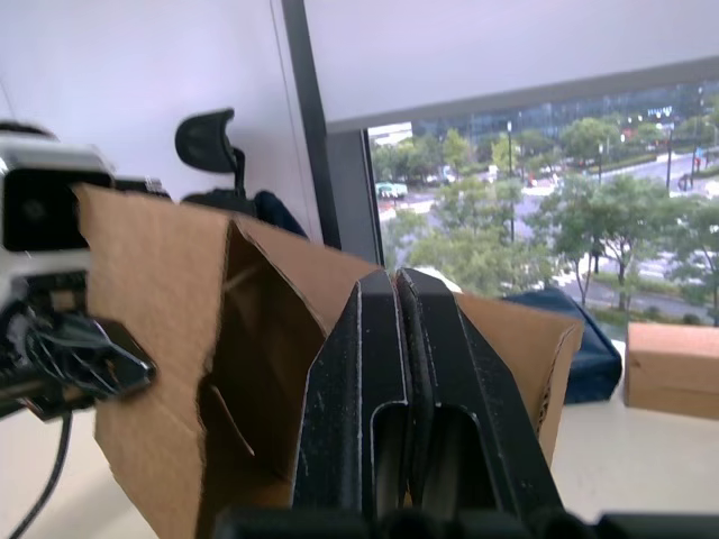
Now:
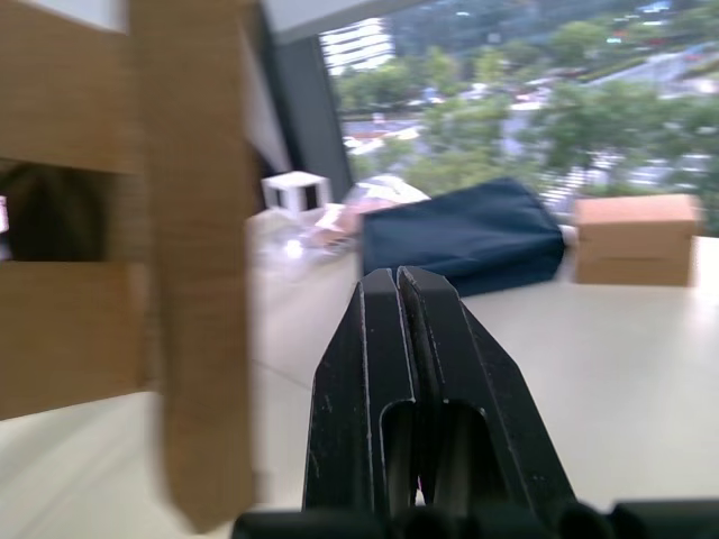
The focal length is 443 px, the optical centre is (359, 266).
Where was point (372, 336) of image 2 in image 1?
on the gripper
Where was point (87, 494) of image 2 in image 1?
out of view
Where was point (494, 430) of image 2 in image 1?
on the gripper
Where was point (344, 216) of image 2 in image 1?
hidden
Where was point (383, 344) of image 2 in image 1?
on the gripper
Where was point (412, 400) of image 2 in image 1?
on the gripper
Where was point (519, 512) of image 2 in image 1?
on the gripper
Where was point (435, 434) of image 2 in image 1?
on the gripper
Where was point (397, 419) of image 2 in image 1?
on the gripper
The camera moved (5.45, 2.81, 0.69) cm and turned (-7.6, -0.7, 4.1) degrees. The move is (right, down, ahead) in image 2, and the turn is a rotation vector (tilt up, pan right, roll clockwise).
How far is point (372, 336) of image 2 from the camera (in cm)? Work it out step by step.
In image 1: it moves with the camera, so can't triangulate
Depth by eye: about 7.0 cm
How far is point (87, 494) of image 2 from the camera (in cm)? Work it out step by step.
In image 1: out of view, so can't triangulate
Depth by eye: about 31.8 cm
